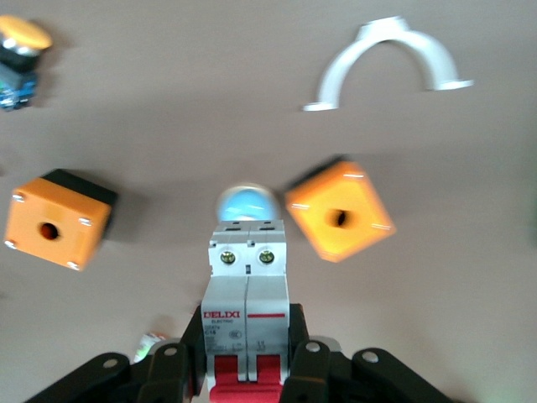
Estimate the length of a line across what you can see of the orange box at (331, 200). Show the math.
Physical span ~ 10.1 cm
Endpoints: (315, 169), (358, 250)
Apparent span = sqrt((358 - 315)**2 + (250 - 169)**2) = 92 px
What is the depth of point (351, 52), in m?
0.302
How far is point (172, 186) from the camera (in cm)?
37.2
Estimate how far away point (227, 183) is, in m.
0.371
